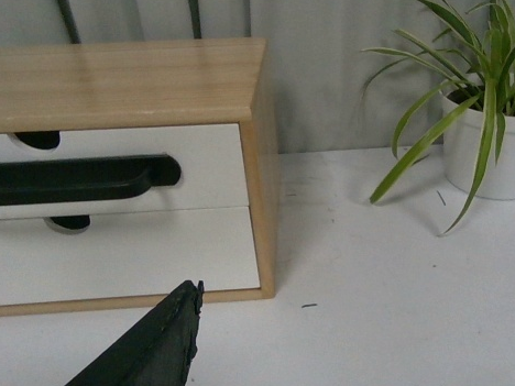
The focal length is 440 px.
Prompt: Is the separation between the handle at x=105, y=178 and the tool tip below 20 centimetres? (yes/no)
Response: No.

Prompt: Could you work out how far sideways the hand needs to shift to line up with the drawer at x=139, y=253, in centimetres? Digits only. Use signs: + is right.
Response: -18.3

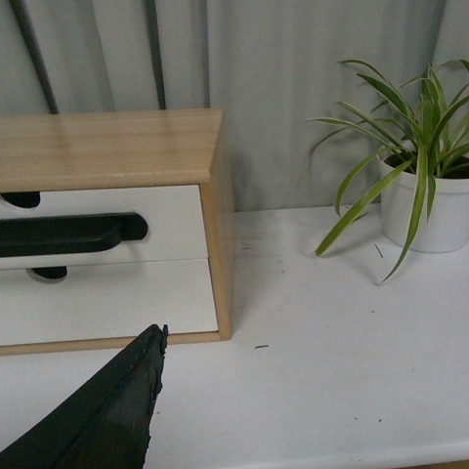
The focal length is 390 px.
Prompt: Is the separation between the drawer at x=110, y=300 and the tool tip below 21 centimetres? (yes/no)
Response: No.

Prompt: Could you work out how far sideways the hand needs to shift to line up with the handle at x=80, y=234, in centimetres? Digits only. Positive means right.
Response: -18.2

